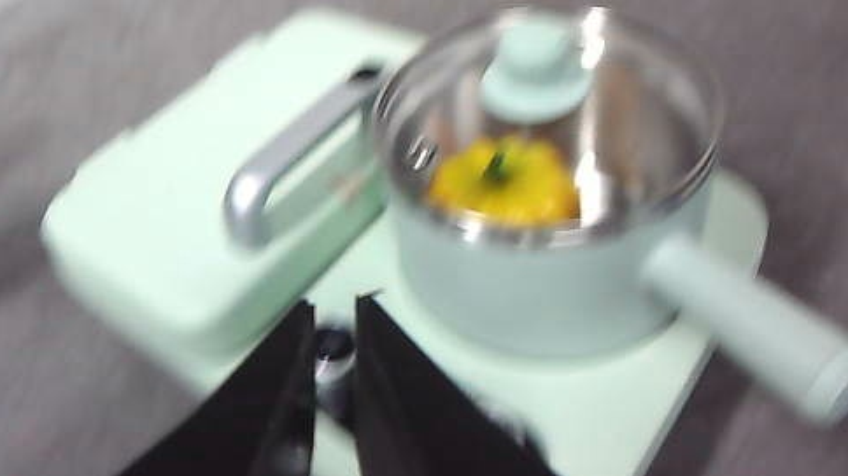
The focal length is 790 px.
Q: Pulling a string tight with the lid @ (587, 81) as the anchor and the silver bar handle as the far end, which way does it stretch in the image, right or left?
A: left
Q: Of right or left, which half of the picture lacks the lid?
A: left
Q: If every pixel's y were replaced by height minus y, which side would the silver bar handle land on, left or right?
A: left
